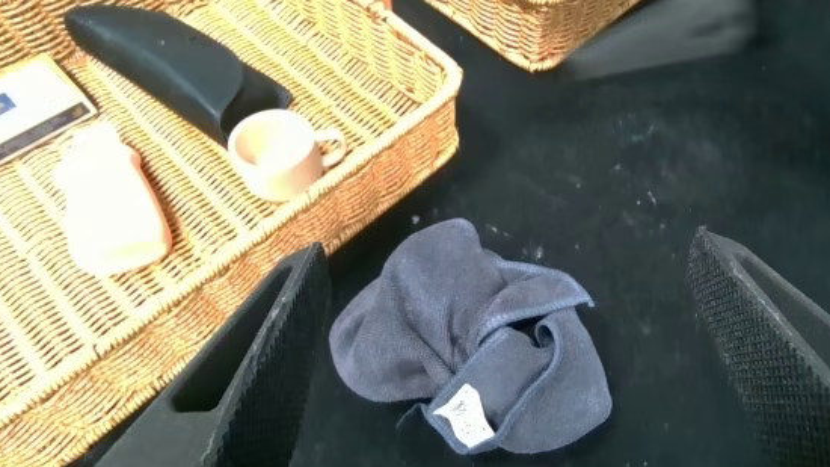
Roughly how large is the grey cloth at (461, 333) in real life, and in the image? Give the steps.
Actual size ≈ 14.9 cm
Opposite edges: (373, 282), (605, 417)
Size in the image = √((605 − 373)² + (417 − 282)²) = 268 px
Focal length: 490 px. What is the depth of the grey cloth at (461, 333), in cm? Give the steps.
Depth = focal length × actual size ÷ size in the image = 490 × 14.9 ÷ 268 = 27.2 cm
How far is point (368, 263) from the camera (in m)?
0.339
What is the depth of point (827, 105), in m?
0.411
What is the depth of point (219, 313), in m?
0.292
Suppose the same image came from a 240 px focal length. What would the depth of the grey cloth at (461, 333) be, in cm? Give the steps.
Depth = focal length × actual size ÷ size in the image = 240 × 14.9 ÷ 268 = 13.3 cm
